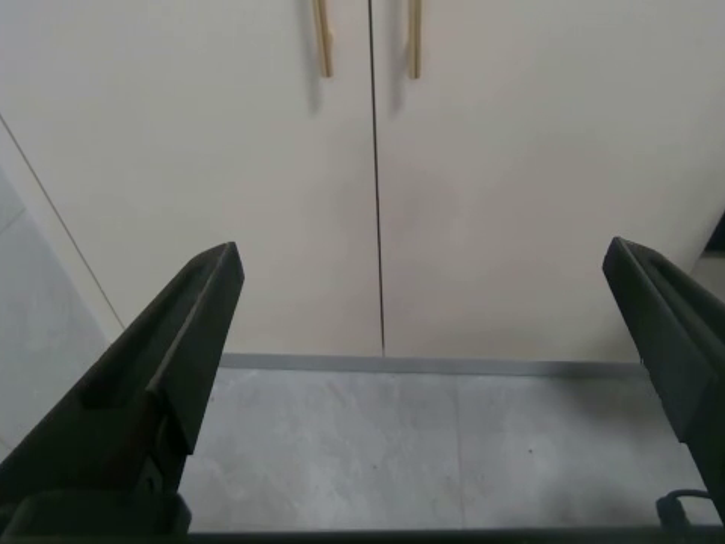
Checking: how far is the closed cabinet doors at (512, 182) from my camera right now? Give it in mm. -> ~536 mm
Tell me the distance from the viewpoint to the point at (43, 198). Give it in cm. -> ~61.0 cm
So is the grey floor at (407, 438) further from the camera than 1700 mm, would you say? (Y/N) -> N
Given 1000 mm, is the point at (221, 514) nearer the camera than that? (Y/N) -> Y
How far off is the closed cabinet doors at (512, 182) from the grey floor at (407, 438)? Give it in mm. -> ~452 mm
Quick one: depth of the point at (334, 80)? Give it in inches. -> ~18.8 in
